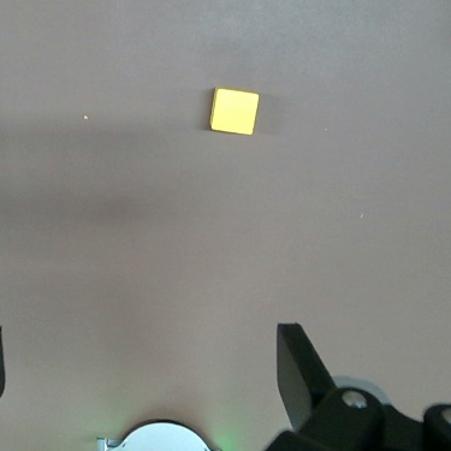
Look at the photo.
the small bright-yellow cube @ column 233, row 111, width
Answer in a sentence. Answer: Measured across, the small bright-yellow cube @ column 233, row 111 comes to 52 mm.
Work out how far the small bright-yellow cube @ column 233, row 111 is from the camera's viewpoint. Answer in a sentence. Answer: The camera depth at the small bright-yellow cube @ column 233, row 111 is 550 mm.
